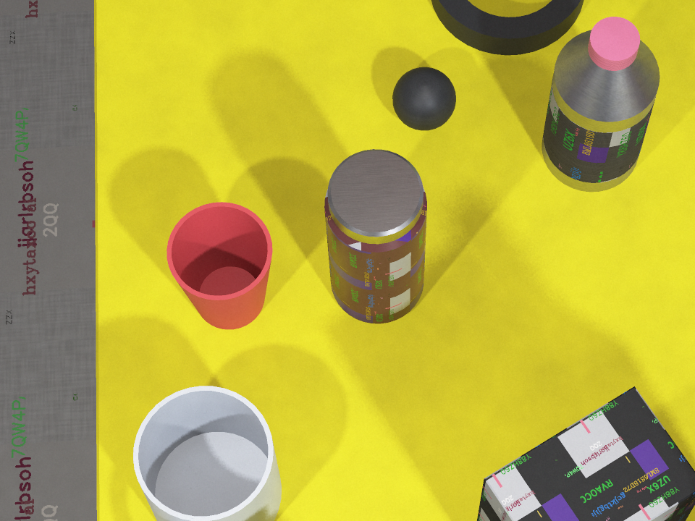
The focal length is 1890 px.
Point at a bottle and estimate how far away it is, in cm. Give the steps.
Location: (599, 106)
Opposite edges: (550, 90), (649, 117)
Apparent span = √((649 − 550)² + (117 − 90)²) = 103 px
Physical span ≈ 6.4 cm
Depth = focal length × physical span ÷ apparent span = 1890 × 6.4 ÷ 103 = 117.4 cm
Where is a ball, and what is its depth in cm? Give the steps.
Location: (424, 98)
Opposite edges: (392, 99), (455, 99)
Apparent span = 455 − 392 = 63 px
Physical span ≈ 4.2 cm
Depth = focal length × physical span ÷ apparent span = 1890 × 4.2 ÷ 63 = 126.0 cm
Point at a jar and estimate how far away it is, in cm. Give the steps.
Location: (376, 235)
Opposite edges: (326, 236), (425, 236)
Apparent span = 425 − 326 = 99 px
Physical span ≈ 5.9 cm
Depth = focal length × physical span ÷ apparent span = 1890 × 5.9 ÷ 99 = 112.6 cm
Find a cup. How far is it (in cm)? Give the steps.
Location: (221, 263)
Opposite edges: (184, 292), (269, 232)
Apparent span = √((269 − 184)² + (292 − 232)²) = 104 px
Physical span ≈ 6.4 cm
Depth = focal length × physical span ÷ apparent span = 1890 × 6.4 ÷ 104 = 116.3 cm
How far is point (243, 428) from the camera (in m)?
1.182
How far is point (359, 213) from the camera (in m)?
1.103
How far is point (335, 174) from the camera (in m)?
1.112
